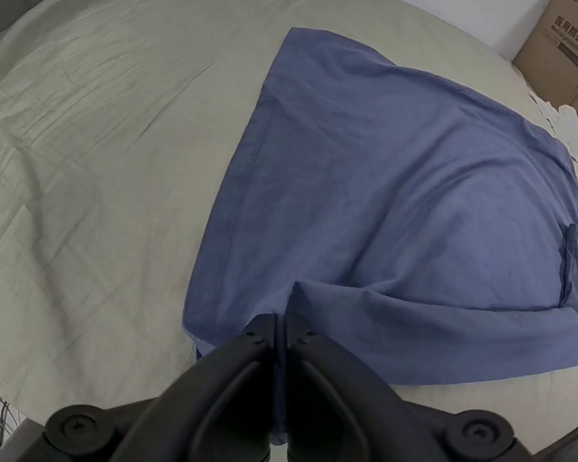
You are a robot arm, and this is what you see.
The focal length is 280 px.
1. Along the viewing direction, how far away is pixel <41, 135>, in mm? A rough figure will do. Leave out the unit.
185
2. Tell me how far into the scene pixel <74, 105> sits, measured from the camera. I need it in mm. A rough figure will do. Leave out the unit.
209
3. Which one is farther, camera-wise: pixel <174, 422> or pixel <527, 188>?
pixel <527, 188>
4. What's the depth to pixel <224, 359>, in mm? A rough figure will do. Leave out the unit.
80
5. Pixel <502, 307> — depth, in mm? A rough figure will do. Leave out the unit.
206
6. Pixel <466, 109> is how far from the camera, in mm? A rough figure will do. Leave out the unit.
337
